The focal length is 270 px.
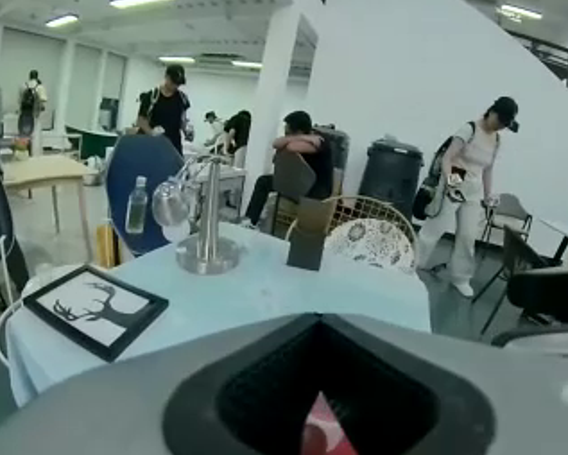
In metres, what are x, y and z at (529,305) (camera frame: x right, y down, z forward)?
(0.161, 0.060, 0.140)

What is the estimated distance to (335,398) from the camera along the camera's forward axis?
10.1 cm

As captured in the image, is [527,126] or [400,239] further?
[527,126]

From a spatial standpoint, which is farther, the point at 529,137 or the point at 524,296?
the point at 529,137

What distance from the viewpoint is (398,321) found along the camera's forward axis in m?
0.503

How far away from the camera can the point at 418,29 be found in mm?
2397

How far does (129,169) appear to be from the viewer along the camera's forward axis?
1151 mm

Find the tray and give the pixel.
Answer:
(323,443)

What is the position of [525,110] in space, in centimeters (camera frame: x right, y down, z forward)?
(283.0, -128.4, 223.9)

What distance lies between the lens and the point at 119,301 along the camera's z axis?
0.428m

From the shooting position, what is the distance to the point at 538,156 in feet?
7.654

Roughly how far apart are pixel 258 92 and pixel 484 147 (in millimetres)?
2198

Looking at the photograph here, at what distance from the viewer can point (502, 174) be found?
100.01 inches

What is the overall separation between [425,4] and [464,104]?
1.343 metres

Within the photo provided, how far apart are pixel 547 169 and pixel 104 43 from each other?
24.571 ft

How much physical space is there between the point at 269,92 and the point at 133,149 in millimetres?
1789

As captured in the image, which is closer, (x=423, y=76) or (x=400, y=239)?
(x=400, y=239)

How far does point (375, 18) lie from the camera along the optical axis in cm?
253.4
